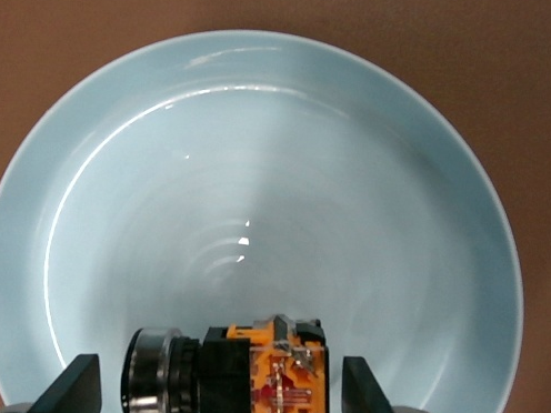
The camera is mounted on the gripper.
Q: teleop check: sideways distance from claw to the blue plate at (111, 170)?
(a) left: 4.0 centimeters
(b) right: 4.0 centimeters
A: (a) left: 4.0 centimeters
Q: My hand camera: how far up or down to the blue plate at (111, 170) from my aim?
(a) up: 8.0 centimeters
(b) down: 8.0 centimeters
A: (a) up: 8.0 centimeters
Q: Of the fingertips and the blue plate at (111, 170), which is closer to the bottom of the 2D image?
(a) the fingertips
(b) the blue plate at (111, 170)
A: (a) the fingertips
